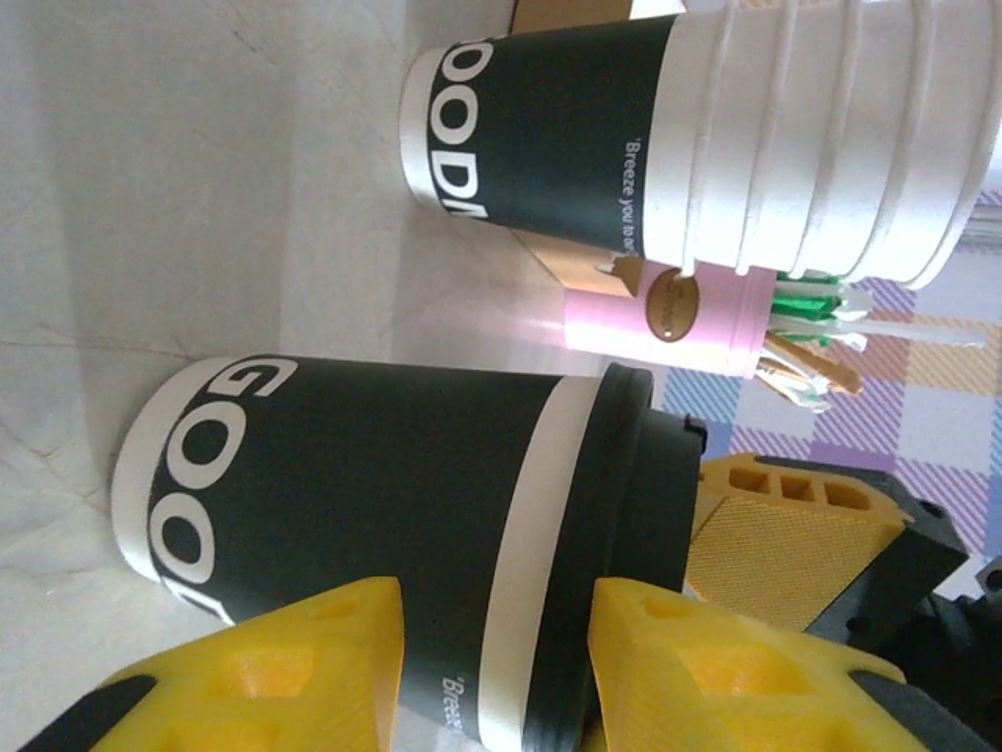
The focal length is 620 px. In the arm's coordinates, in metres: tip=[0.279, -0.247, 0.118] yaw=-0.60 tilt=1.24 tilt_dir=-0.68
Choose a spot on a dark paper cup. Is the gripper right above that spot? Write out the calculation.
Dark paper cup: pixel (279, 481)
Going straight down, the gripper lands at: (22, 476)
Offset right in the picture: about 0.018 m
Offset up in the picture: about -0.003 m
Picture right, in the arm's axes = (cos(yaw), sin(yaw)) = (cos(-0.60), sin(-0.60)) = (0.825, -0.565)
Picture up, in the arm's axes = (-sin(yaw), cos(yaw)) = (0.565, 0.825)
Move = offset right * picture right + offset up * picture up = 0.018 * (0.825, -0.565) + (-0.003) * (0.565, 0.825) = (0.013, -0.013) m
Target = tip + move = (0.279, -0.247) + (0.013, -0.013) = (0.292, -0.260) m
Length of the move = sqrt(0.013^2 + (-0.013)^2) = 0.018 m
Lined up (within 0.02 m)? 0.018 < 0.02, so yes
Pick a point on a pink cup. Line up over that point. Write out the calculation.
Pink cup: pixel (717, 309)
Going straight down, the gripper lands at: (22, 476)
Offset right in the picture: about 0.406 m
Offset up in the picture: about -0.115 m, after correcting for the viewing angle (in raw pixels, the point is above the landing spot)
Picture right, in the arm's axes = (cos(yaw), sin(yaw)) = (cos(-0.60), sin(-0.60)) = (0.825, -0.565)
Picture up, in the arm's axes = (-sin(yaw), cos(yaw)) = (0.565, 0.825)
Move = offset right * picture right + offset up * picture up = 0.406 * (0.825, -0.565) + (-0.115) * (0.565, 0.825) = (0.270, -0.324) m
Target = tip + move = (0.279, -0.247) + (0.270, -0.324) = (0.549, -0.571) m
Length of the move = sqrt(0.270^2 + (-0.324)^2) = 0.422 m
Lined up before moving (within 0.02 m)? 0.422 >= 0.02, so no
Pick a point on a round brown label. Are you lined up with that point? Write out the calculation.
Round brown label: pixel (674, 298)
Going straight down, the gripper lands at: (22, 476)
Offset right in the picture: about 0.409 m
Offset up in the picture: about -0.112 m, after correcting for the viewing angle (in raw pixels, the point is above the landing spot)
Picture right, in the arm's axes = (cos(yaw), sin(yaw)) = (cos(-0.60), sin(-0.60)) = (0.825, -0.565)
Picture up, in the arm's axes = (-sin(yaw), cos(yaw)) = (0.565, 0.825)
Move = offset right * picture right + offset up * picture up = 0.409 * (0.825, -0.565) + (-0.112) * (0.565, 0.825) = (0.274, -0.323) m
Target = tip + move = (0.279, -0.247) + (0.274, -0.323) = (0.553, -0.570) m
Length of the move = sqrt(0.274^2 + (-0.323)^2) = 0.424 m
Lined up (within 0.02 m)? 0.424 >= 0.02, so no
